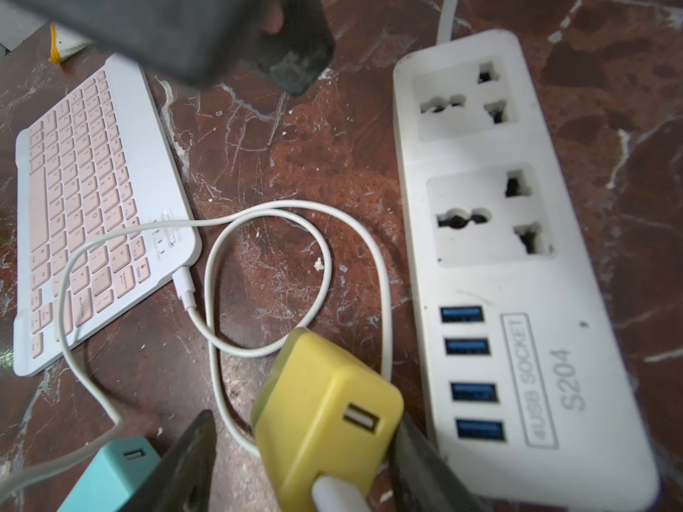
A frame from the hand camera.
### If one arm comes in from the left edge of the photo and another from the right, which arm is nearer to the white power strip, left or right?
right

### If this photo were flipped left-to-right, would the white power strip appear to the right or left of the yellow charger?
left

